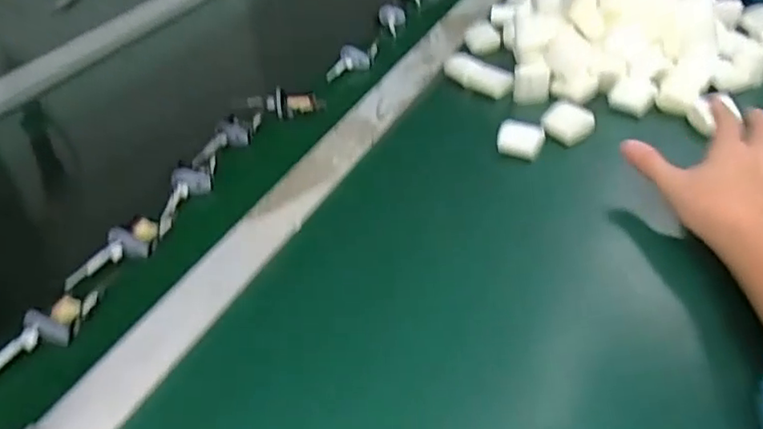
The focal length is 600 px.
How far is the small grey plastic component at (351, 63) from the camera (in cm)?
73.6
